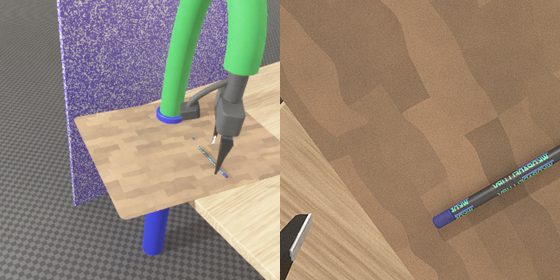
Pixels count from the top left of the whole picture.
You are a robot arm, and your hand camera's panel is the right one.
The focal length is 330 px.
camera to the pen at column 534, row 166 distance pls
Answer:
20.2 cm
is the spot at column 491, row 110 closer than 30 cm to the camera
Answer:
yes
Which is closest to the camera between the spot at column 327, row 42 and the spot at column 534, row 176?
Answer:
the spot at column 327, row 42
Is the spot at column 464, row 259 set back farther from the camera than the spot at column 377, row 143?
Answer:
yes
Could you estimate how far the spot at column 439, row 126 is from the camera?
Answer:
19.9 cm
Can you tell how far the spot at column 427, row 200 is from the camera?
Answer:
21.4 cm
